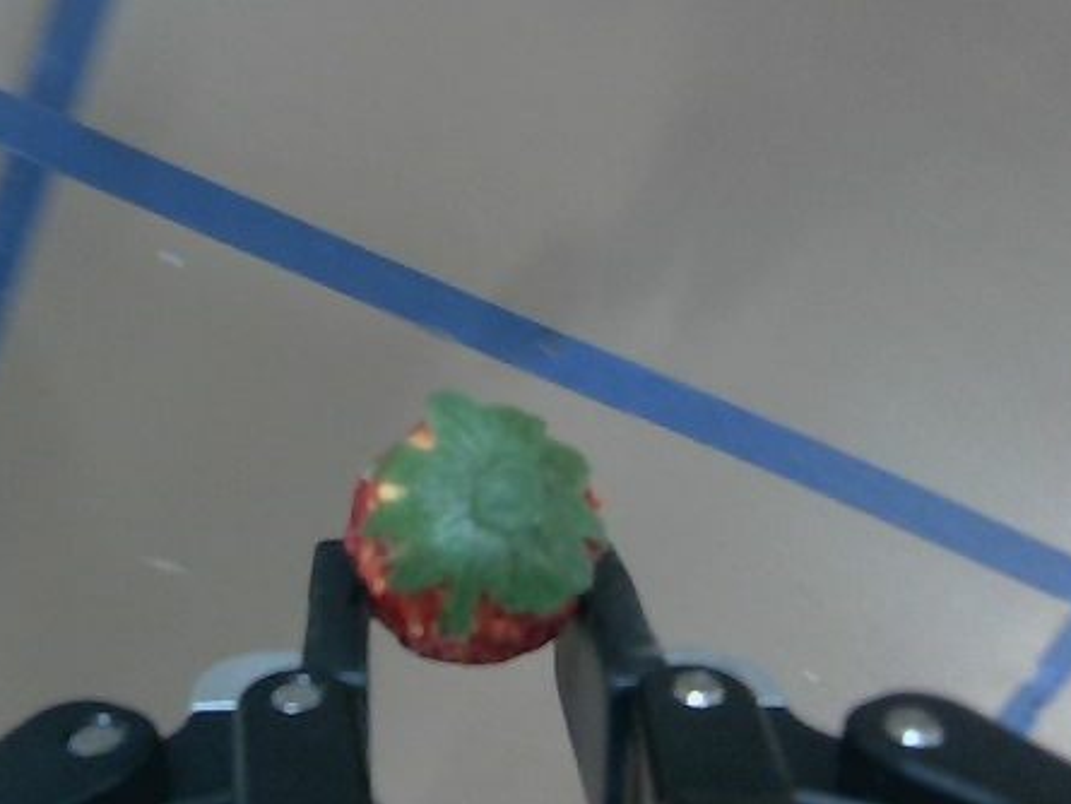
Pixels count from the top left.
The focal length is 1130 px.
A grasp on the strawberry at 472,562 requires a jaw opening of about 3.0 centimetres.
